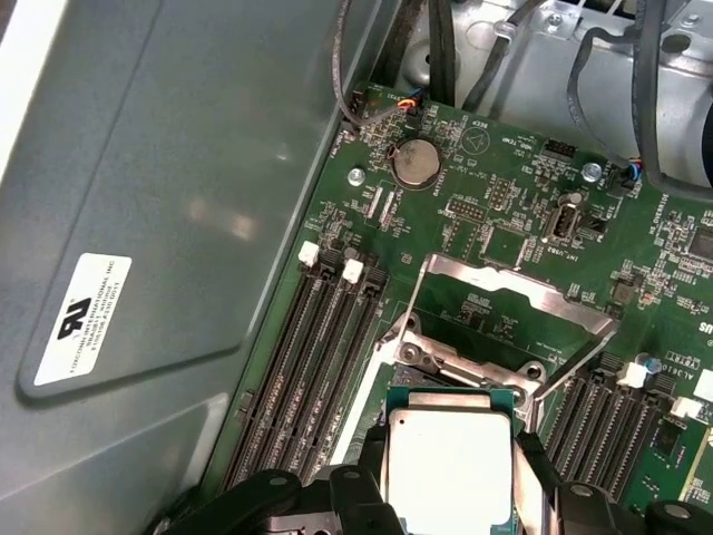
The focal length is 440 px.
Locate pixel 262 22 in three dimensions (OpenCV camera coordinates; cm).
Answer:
(-2.5, -6.9, 12.0)

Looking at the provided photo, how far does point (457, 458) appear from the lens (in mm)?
145

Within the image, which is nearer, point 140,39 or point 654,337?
point 140,39

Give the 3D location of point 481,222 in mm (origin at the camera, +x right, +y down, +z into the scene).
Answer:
(55, -23, 190)

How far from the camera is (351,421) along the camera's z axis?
0.637ft

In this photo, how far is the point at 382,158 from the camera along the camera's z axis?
0.650 ft

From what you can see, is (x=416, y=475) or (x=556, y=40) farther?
(x=556, y=40)

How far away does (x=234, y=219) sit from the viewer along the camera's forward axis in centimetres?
14.7

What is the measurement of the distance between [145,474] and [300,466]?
6.5 cm

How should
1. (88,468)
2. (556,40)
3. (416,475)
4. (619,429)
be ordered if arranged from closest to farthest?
(88,468) → (416,475) → (619,429) → (556,40)

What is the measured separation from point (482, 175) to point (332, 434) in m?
0.131

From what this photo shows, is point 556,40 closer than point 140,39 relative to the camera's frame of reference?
No

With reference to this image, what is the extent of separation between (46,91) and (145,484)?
0.146 meters

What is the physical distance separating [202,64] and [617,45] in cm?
18.7

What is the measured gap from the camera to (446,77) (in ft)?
0.671

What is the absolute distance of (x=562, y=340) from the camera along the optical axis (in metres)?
0.183

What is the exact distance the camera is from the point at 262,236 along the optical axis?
175 millimetres

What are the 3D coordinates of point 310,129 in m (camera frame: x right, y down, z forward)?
(-0.018, -0.060, 0.180)

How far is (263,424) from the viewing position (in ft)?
0.658

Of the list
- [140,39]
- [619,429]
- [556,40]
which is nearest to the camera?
[140,39]

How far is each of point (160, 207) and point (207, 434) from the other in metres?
0.131

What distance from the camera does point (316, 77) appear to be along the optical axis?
0.549 feet

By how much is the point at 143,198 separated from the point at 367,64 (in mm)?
144
